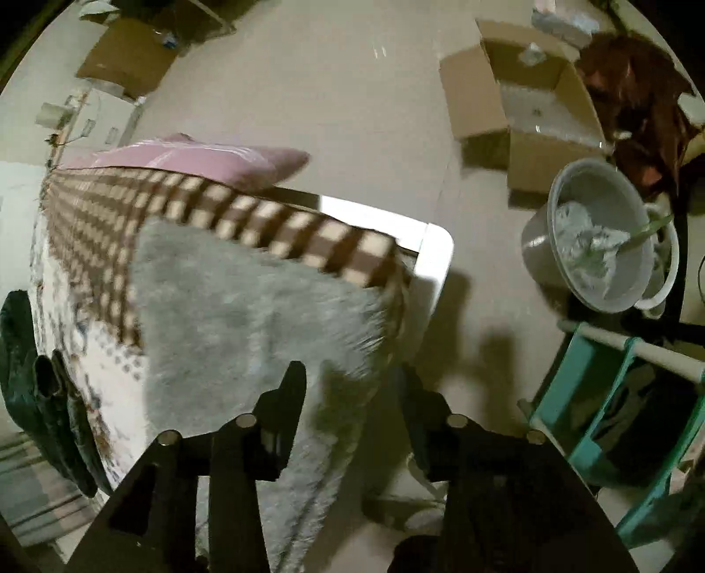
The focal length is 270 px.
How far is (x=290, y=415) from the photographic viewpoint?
0.087 metres

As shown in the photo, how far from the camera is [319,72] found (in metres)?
0.614

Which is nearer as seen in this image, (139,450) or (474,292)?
(139,450)

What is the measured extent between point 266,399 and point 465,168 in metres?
0.644

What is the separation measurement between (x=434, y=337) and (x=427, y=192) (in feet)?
1.086

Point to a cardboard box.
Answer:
(529,105)

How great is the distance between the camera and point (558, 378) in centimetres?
46.0

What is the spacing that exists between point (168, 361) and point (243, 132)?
79.4 cm

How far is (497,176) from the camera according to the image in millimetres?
525

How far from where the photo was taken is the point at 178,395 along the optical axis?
177mm

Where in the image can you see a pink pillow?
(198, 160)

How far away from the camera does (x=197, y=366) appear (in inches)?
6.73

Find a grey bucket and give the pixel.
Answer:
(599, 237)

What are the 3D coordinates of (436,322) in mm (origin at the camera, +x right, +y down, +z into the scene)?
(195, 53, 587)

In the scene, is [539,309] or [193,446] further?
[539,309]

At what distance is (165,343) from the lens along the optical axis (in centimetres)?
17.5

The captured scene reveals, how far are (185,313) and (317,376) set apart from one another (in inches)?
4.15

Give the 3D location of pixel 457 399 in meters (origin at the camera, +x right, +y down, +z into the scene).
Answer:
(0.253, 0.236, 0.571)

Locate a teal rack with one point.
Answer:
[617,419]

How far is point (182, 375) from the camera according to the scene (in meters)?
0.175

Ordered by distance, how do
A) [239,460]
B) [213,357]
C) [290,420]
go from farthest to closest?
[213,357] > [290,420] > [239,460]
